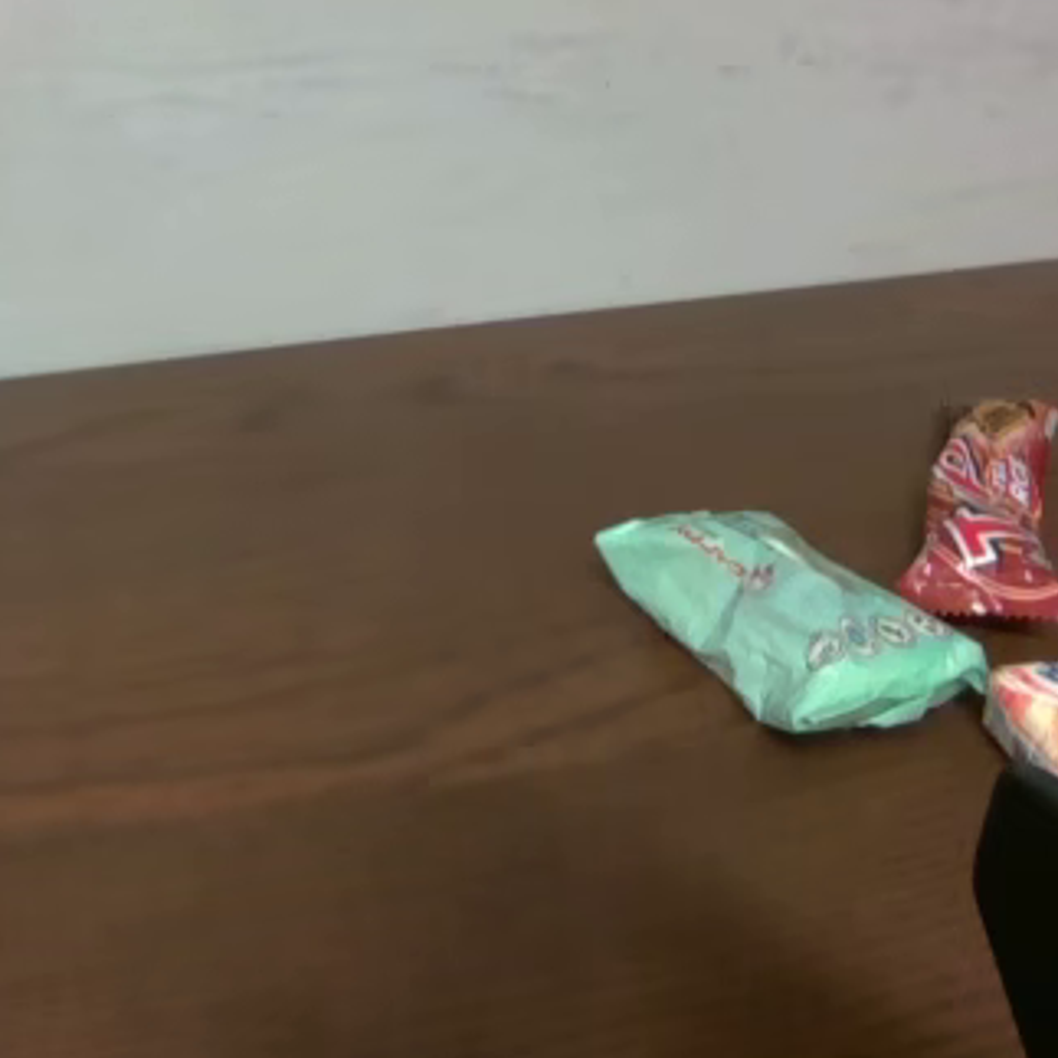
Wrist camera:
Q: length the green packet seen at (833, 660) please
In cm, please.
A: 11.7 cm
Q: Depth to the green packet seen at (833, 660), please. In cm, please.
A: 31.1 cm
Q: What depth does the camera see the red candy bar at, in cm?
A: 35.5 cm
